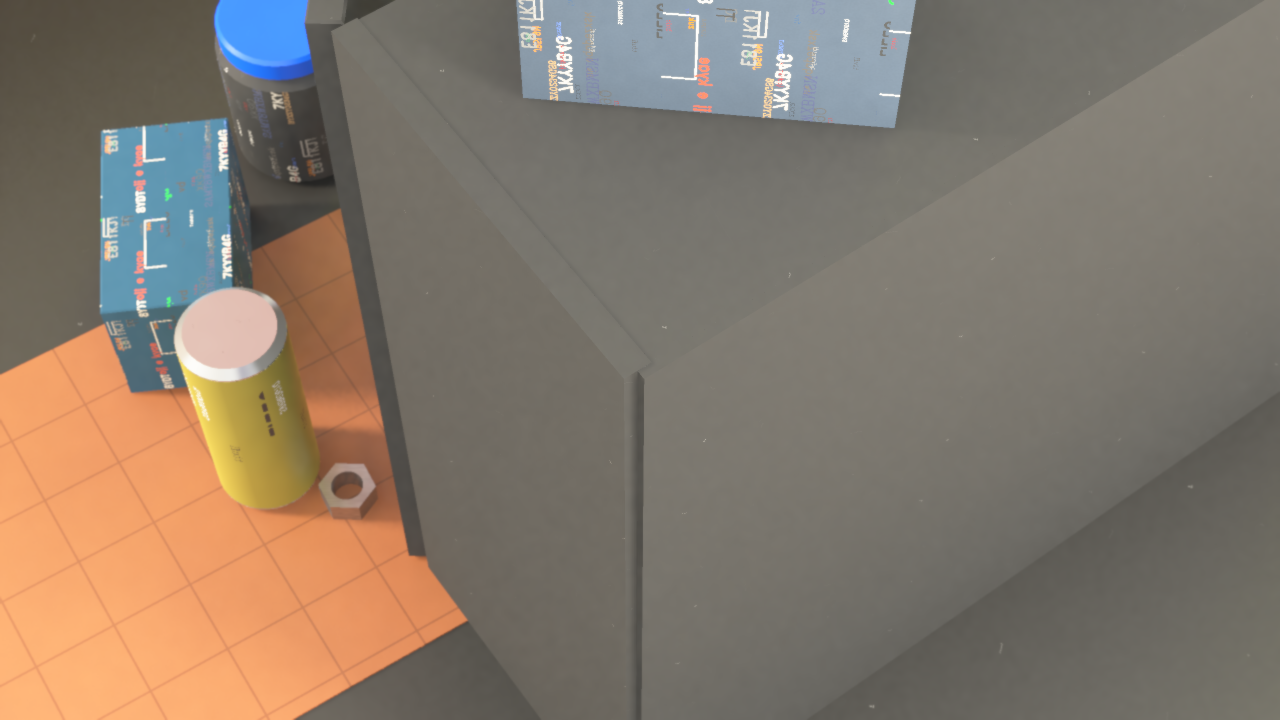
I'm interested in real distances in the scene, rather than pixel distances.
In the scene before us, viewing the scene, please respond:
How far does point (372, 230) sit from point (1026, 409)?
0.289 m

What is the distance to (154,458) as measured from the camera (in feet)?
3.649

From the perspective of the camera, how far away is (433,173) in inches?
28.17

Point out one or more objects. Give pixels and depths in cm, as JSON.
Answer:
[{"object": "box", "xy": [167, 238], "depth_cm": 109.2}, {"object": "can", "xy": [249, 396], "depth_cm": 100.0}]

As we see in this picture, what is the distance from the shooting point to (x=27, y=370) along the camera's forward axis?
114.1 centimetres

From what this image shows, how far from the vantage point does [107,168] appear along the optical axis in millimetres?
1117

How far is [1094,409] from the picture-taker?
960mm

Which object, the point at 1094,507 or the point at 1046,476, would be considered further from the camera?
the point at 1094,507

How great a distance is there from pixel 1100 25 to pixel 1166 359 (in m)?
0.277

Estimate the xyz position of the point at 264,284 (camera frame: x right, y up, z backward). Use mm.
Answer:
(-208, 42, -1172)

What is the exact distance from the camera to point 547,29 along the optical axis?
68.5 cm

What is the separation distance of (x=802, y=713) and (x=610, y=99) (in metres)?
0.414

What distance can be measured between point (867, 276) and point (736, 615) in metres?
0.211

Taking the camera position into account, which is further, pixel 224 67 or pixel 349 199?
pixel 224 67

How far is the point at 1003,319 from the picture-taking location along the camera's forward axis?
809mm

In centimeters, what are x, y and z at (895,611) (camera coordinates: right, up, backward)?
(12.1, -11.9, -99.6)

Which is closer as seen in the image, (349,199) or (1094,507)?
(349,199)

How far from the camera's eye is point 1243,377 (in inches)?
42.26
